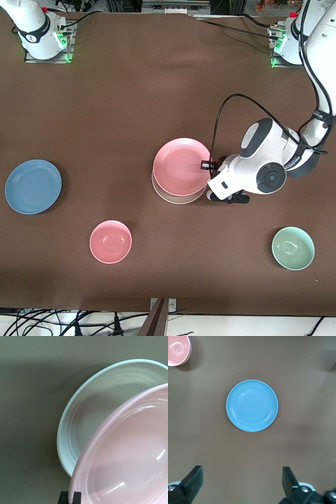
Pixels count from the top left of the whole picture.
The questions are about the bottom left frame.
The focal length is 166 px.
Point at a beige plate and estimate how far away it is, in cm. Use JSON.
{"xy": [88, 424], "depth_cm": 23.3}
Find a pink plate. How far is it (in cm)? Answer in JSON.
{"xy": [147, 463], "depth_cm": 19.1}
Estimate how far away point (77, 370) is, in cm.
20.1
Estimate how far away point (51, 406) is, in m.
0.21
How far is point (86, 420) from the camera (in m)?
0.23
